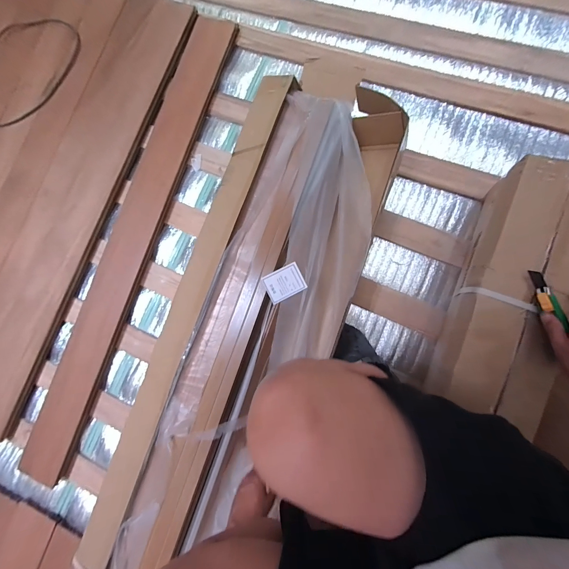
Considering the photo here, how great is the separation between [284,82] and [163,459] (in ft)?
2.800

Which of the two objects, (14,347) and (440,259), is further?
(14,347)

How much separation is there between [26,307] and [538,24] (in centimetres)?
164.9

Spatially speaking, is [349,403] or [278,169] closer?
[349,403]

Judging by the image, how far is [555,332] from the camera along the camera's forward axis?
441 mm

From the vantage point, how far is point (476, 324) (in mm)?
507

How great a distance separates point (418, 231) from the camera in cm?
72.3

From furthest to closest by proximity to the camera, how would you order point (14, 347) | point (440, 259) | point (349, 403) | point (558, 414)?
point (14, 347) > point (440, 259) > point (558, 414) > point (349, 403)

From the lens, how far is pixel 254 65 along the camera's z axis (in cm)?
81.9

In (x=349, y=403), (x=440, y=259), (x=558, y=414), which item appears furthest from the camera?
(x=440, y=259)

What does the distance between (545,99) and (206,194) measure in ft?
3.168

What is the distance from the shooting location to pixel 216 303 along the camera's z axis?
58.4 cm

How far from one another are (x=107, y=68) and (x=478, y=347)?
1.190 metres

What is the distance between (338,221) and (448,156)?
0.385 meters

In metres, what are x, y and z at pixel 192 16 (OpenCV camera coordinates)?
(-0.278, -0.811, 0.803)

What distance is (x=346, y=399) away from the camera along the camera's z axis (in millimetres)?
247

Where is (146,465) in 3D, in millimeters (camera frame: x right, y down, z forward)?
(-288, 376, 551)

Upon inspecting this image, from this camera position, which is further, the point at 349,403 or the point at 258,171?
the point at 258,171

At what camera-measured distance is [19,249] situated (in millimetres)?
837

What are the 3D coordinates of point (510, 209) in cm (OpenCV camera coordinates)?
(44.2, -14.7, 51.8)

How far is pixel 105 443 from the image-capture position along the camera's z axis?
770 mm

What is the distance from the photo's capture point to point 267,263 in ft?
1.909

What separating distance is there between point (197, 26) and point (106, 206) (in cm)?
60.8
